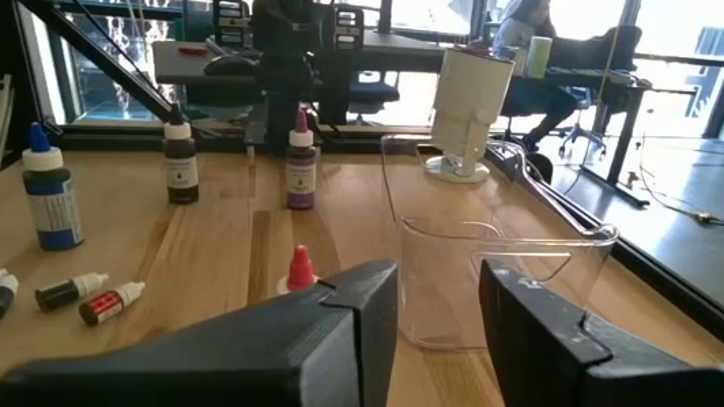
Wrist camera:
Q: The blue-capped bottle: how far in front of the fingers, along the direction the hand points?
[A] 548mm
[B] 138mm
[C] 1093mm
[D] 275mm
A: D
Q: I'm aiming for the blue-capped bottle: left or right from here?
[A] right
[B] left
A: B
